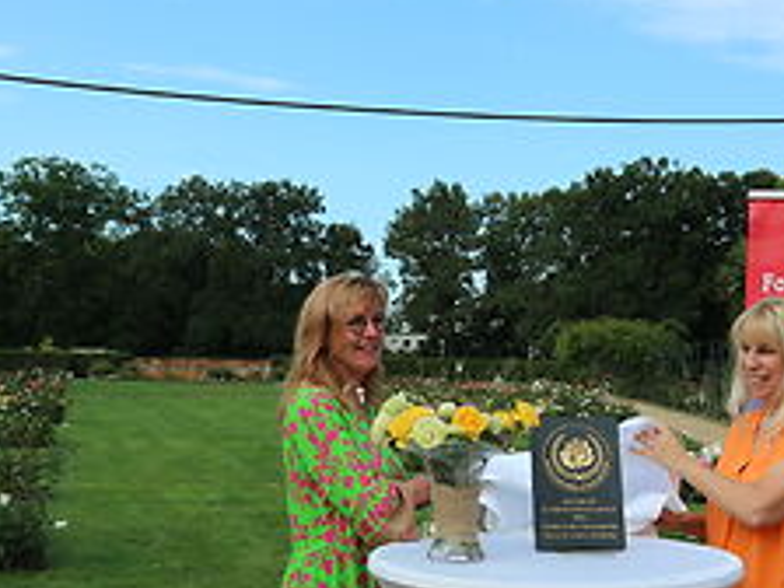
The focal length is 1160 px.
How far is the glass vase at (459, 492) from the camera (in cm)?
283.2
